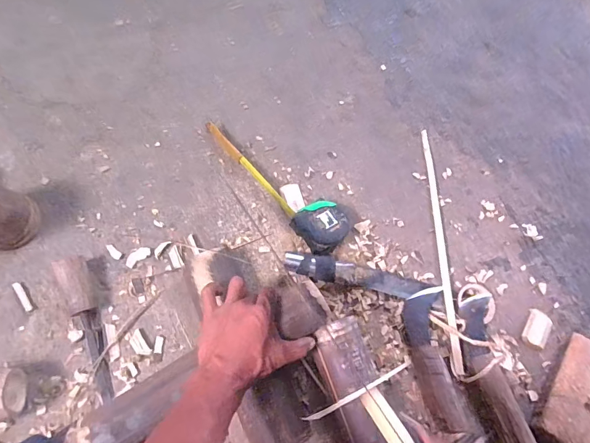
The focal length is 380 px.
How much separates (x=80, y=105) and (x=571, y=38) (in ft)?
3.28

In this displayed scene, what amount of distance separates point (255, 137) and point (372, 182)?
0.22 meters

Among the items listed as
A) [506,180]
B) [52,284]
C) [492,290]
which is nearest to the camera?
[52,284]

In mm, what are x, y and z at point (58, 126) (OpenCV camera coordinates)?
(-409, -164, 661)

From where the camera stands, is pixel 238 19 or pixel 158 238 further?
pixel 238 19

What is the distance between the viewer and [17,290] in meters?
0.56

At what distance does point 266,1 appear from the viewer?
79.5cm

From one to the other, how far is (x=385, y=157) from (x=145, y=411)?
54.5cm

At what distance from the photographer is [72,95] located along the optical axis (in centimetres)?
67.9

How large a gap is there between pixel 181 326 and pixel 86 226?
22.2 cm

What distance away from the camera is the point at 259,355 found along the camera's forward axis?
435mm

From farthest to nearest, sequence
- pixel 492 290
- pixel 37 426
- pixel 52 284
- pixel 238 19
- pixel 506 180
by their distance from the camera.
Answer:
1. pixel 238 19
2. pixel 506 180
3. pixel 492 290
4. pixel 52 284
5. pixel 37 426

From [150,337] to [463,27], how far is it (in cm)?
85.6

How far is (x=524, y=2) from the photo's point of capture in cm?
84.2

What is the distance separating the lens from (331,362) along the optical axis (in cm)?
49.9

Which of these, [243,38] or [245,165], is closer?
[245,165]

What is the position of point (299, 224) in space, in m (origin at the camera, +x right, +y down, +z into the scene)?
(0.007, 0.005, 0.597)

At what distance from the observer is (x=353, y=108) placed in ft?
2.39

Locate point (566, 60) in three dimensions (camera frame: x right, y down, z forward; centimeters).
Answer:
(57.1, -33.9, 80.0)

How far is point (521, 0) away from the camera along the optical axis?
0.84 m

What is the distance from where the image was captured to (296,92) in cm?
73.0

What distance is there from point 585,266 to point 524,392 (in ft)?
0.82

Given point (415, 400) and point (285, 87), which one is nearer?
point (415, 400)
